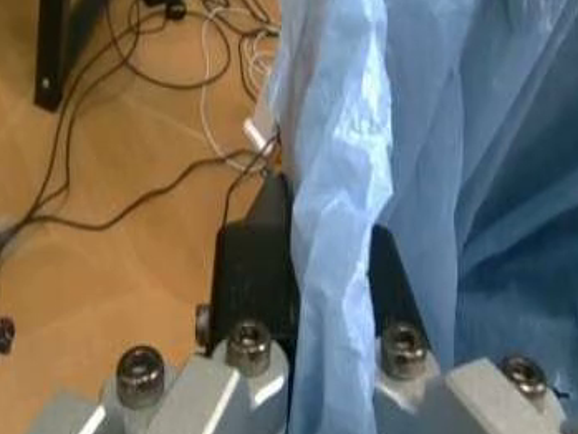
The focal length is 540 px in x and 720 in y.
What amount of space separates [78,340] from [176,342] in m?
0.18

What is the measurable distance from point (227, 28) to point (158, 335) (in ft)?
2.86

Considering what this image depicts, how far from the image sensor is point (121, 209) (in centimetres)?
113.5

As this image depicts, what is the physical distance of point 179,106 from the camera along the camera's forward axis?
4.510 ft

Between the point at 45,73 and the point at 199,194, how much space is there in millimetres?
396

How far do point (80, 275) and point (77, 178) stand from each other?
0.645 ft

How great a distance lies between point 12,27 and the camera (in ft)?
4.27

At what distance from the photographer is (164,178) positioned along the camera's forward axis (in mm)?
1229

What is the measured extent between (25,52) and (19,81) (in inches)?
3.60

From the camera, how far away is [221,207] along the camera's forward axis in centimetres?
124.1

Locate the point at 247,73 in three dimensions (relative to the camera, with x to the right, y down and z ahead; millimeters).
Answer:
(-121, -315, 1560)

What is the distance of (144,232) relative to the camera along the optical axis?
112.7cm

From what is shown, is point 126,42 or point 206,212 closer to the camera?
point 206,212

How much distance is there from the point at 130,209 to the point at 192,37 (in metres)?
0.56

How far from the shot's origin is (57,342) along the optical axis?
0.93m

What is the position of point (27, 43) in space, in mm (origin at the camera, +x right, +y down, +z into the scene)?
(-653, -324, 1288)

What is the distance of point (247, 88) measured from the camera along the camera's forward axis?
59.89 inches

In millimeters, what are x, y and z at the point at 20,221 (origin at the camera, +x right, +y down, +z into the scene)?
(-527, 6, 1016)

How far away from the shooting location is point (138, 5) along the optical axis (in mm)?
1535
